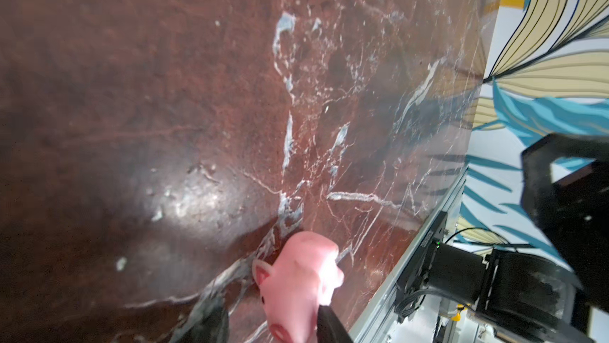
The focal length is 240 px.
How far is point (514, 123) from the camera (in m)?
0.474
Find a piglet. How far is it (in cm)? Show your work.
Position in the image: (297, 283)
Edges: (267, 323), (319, 234)
Size in pixels = √((319 - 267)² + (323 - 234)²) = 103 px
True size ≈ 4.0 cm
Depth = focal length × true size / size in pixels = 240 × 4.0 / 103 = 9.3 cm
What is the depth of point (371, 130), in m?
0.159
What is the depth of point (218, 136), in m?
0.079
